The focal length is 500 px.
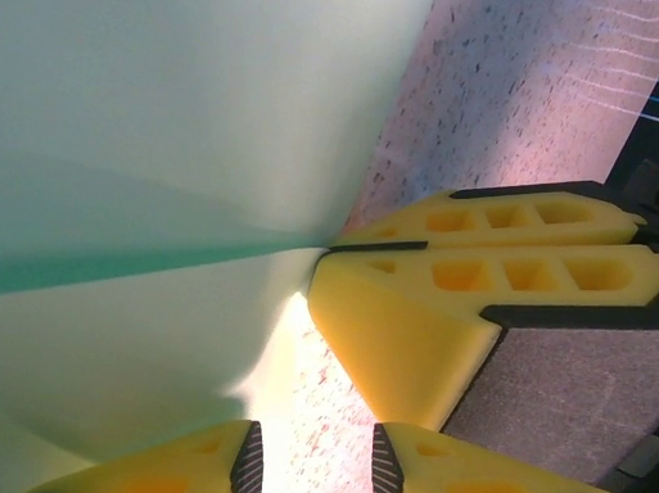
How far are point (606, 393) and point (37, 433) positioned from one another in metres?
0.088

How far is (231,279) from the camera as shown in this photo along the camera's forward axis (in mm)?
90

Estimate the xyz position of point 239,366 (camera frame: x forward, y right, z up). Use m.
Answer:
(0.105, -0.019, -0.026)

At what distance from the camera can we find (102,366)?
0.242ft

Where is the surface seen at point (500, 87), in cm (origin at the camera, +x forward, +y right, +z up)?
(15.6, 5.2, 4.9)

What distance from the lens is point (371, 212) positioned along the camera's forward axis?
4.87 inches

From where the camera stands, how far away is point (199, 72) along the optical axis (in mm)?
65

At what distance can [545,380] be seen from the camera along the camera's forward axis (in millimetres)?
81

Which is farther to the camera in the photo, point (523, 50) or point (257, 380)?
point (523, 50)

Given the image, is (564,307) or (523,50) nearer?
(564,307)

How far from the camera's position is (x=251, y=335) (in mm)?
104

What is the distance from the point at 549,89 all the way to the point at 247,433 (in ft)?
0.587

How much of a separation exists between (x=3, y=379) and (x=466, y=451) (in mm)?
65

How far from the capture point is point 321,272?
104 millimetres

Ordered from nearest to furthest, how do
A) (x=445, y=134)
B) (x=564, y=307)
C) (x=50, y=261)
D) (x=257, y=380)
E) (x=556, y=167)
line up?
(x=50, y=261)
(x=564, y=307)
(x=257, y=380)
(x=445, y=134)
(x=556, y=167)

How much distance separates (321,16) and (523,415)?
74mm

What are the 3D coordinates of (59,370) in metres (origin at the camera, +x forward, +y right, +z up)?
(0.068, -0.038, -0.017)

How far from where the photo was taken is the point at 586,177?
0.390m

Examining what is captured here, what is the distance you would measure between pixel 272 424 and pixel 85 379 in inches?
2.72

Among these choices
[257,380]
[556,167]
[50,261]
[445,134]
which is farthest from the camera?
[556,167]

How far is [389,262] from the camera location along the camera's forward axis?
99mm

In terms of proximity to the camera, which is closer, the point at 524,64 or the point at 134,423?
the point at 134,423

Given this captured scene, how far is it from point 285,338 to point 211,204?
4.8cm
